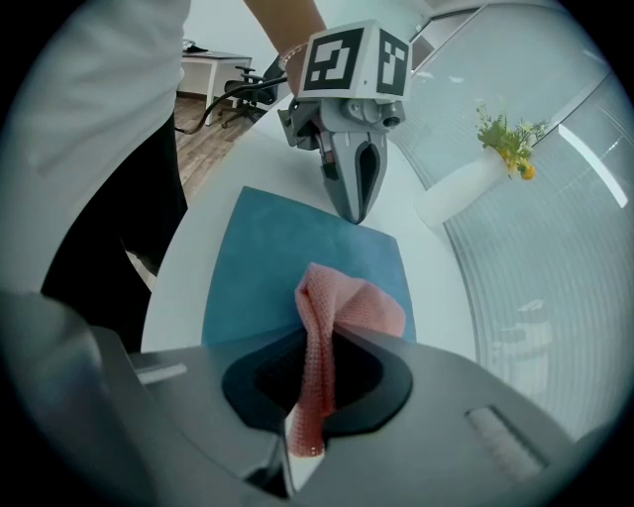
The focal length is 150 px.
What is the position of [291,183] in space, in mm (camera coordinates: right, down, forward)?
(-33, -80, 175)

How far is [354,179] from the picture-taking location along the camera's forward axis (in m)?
0.150

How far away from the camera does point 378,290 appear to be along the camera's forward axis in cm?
13.2

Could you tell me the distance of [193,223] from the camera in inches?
4.15

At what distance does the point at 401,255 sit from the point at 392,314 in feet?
0.417

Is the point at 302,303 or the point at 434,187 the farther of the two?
the point at 434,187

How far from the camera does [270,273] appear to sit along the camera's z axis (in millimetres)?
112

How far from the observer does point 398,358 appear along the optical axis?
54 mm

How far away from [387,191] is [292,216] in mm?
260

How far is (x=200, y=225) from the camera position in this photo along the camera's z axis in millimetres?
108

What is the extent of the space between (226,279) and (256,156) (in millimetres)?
161

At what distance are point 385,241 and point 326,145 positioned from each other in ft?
0.485

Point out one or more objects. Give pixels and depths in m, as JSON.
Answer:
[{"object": "pink cloth", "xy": [346, 302], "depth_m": 0.113}, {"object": "flat blue notebook", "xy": [267, 257], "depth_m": 0.117}]

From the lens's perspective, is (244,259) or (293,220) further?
(293,220)

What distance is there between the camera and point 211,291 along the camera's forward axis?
3.47 inches

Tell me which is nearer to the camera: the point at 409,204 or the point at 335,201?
the point at 335,201

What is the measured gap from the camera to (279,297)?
10.8cm

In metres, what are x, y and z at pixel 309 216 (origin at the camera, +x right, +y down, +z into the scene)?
(-0.009, -0.034, 0.156)
